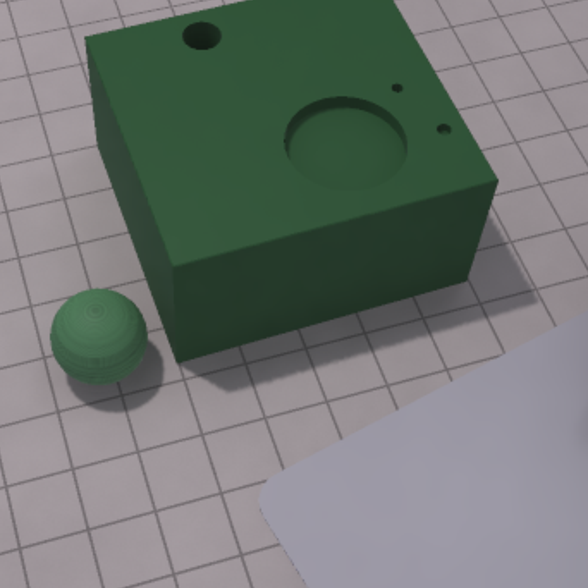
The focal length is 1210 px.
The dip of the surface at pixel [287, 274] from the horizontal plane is 90 degrees.
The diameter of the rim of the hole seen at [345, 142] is 5.0 cm.
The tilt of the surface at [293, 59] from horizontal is 0 degrees.
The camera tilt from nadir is 34 degrees.
